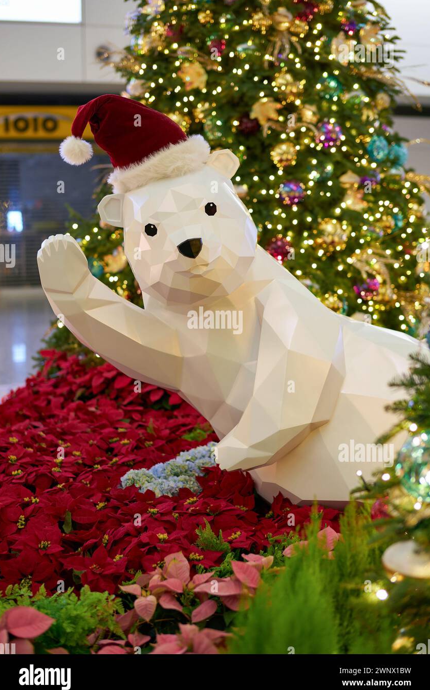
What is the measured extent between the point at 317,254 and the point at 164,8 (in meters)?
1.76

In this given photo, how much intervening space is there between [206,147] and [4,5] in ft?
27.9

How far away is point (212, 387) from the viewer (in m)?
2.22

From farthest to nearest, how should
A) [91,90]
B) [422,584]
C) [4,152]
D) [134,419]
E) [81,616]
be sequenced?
[4,152], [91,90], [134,419], [81,616], [422,584]

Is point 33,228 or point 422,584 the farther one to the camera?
point 33,228

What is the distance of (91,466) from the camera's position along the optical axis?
113 inches

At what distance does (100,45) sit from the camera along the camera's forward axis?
9450 mm

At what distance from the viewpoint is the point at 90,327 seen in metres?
2.18

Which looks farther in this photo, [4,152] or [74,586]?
[4,152]

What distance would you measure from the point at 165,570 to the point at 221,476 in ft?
2.65

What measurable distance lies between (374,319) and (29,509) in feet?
8.25

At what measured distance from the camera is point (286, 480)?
2.24 m

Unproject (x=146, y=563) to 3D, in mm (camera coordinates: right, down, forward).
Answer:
(-191, 606, 1889)

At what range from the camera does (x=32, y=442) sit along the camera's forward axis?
122 inches

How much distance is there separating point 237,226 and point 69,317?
0.61 m

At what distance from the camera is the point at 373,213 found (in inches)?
164

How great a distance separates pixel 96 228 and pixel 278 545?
2.87 meters

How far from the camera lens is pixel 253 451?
1.98 metres

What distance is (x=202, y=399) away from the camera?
7.47 feet

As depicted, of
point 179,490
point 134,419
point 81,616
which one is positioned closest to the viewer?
point 81,616

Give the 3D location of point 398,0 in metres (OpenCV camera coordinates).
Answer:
(2.53, -4.75, 9.38)

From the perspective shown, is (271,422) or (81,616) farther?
(271,422)

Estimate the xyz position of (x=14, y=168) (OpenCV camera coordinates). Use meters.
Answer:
(-3.99, -3.51, 13.55)
